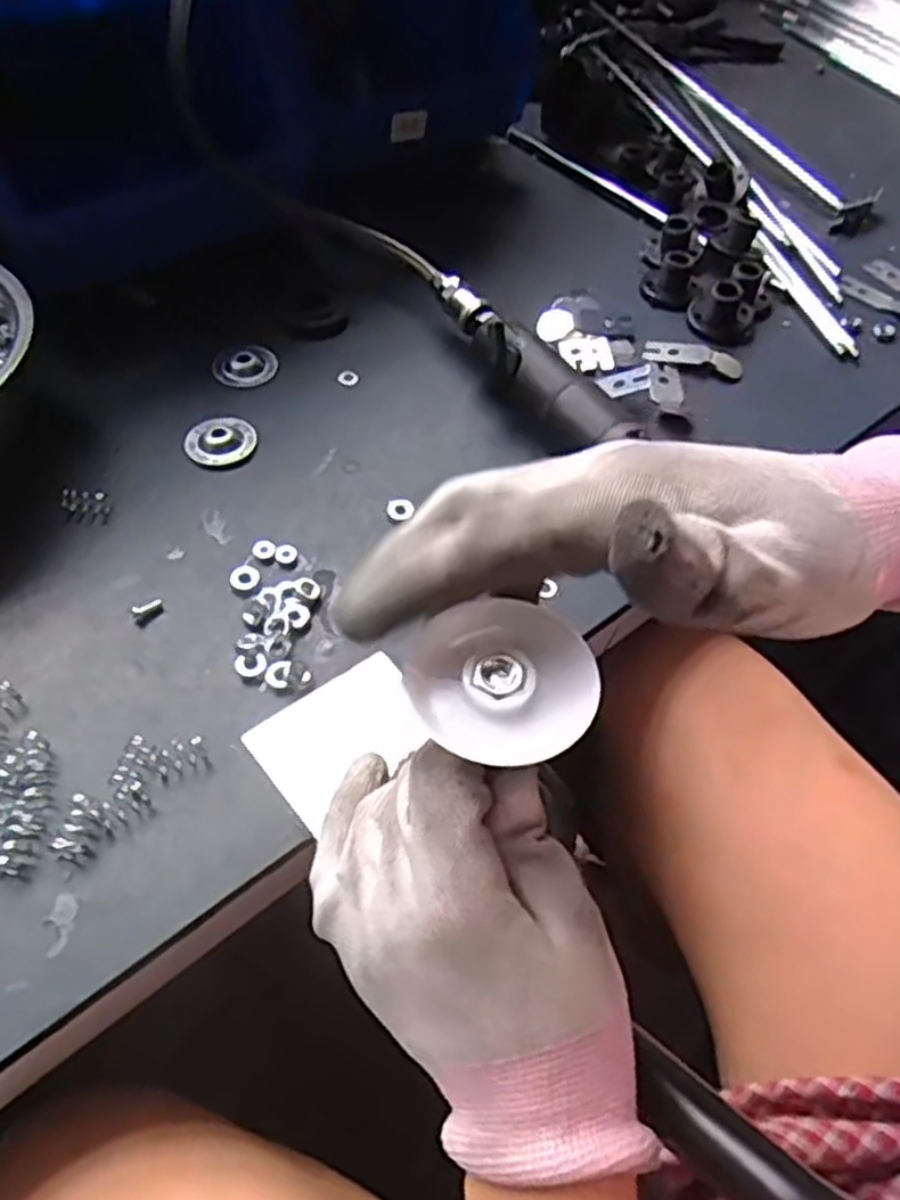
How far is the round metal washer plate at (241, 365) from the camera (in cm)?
52.1
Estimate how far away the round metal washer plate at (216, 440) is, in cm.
47.7
